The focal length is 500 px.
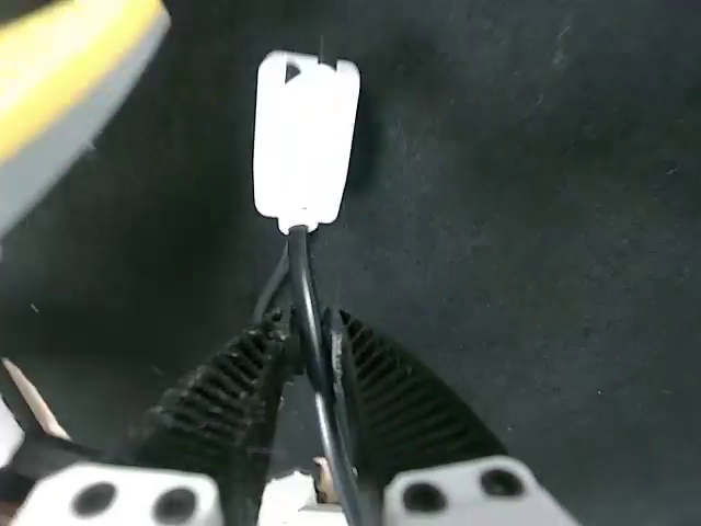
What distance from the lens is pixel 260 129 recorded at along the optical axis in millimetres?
150

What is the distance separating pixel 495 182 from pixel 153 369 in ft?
0.573

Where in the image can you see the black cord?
(297, 269)

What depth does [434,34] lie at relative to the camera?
152mm

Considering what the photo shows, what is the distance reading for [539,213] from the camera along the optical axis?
7.16 inches

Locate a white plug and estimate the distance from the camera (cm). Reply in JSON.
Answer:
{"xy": [306, 137], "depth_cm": 14.9}

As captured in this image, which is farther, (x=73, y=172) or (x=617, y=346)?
(x=617, y=346)

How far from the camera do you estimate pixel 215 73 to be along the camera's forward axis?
16.1 centimetres

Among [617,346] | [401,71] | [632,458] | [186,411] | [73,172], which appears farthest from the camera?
[632,458]

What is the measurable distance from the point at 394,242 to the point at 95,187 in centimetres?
11.4

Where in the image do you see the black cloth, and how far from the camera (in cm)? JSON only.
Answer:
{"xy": [527, 220], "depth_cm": 18.4}

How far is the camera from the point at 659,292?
198 millimetres

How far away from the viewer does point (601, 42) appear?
0.151 m

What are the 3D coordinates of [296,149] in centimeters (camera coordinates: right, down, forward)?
(-1.5, -3.2, 15.1)

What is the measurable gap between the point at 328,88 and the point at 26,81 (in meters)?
0.076

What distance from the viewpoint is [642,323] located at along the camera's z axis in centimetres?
20.6

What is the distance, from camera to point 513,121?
16.5 centimetres

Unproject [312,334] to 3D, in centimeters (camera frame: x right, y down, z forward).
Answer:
(-0.8, 2.0, 12.9)

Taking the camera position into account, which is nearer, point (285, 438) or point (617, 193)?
point (617, 193)
